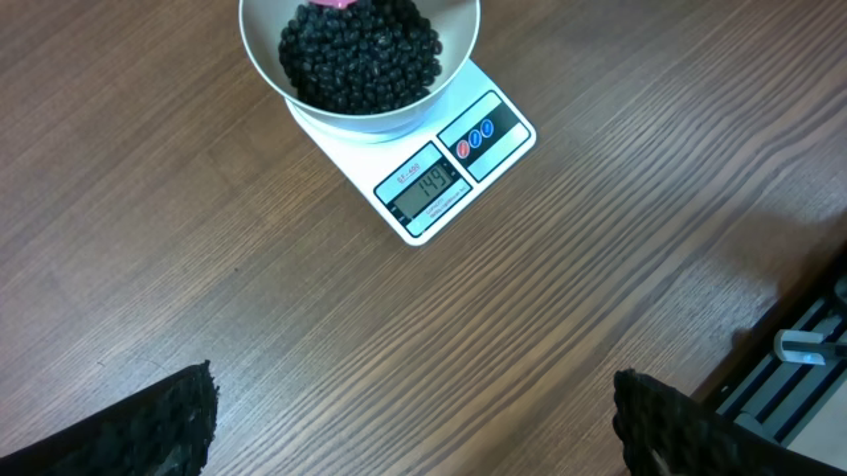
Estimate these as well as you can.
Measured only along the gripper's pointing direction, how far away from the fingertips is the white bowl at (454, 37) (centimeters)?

30.6 centimeters.

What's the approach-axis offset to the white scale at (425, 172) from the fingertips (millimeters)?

281 millimeters.

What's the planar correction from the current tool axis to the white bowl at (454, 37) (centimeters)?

Right by 2.3 centimeters / up by 6.6 centimeters.

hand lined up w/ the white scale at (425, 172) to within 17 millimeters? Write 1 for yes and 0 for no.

0

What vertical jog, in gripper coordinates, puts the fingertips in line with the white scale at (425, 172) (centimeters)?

Down by 3.8 centimeters.

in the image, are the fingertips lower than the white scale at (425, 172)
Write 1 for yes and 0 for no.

1.

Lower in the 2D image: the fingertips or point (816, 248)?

The fingertips.

